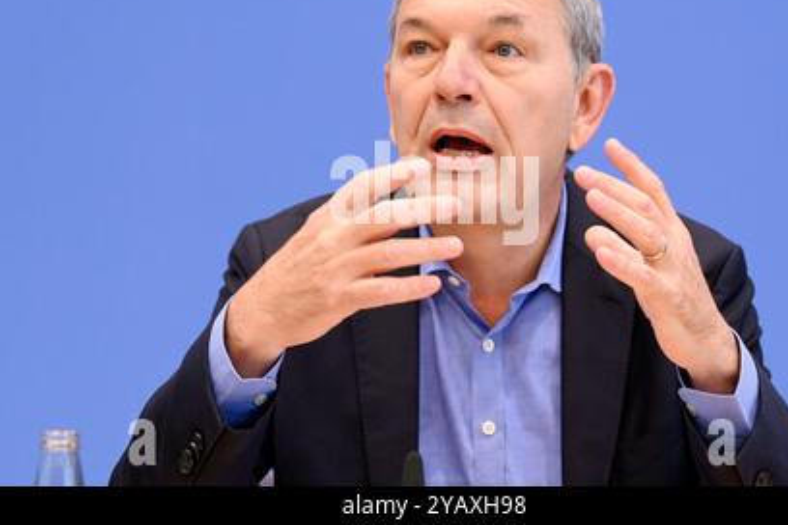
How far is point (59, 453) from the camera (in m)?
3.23
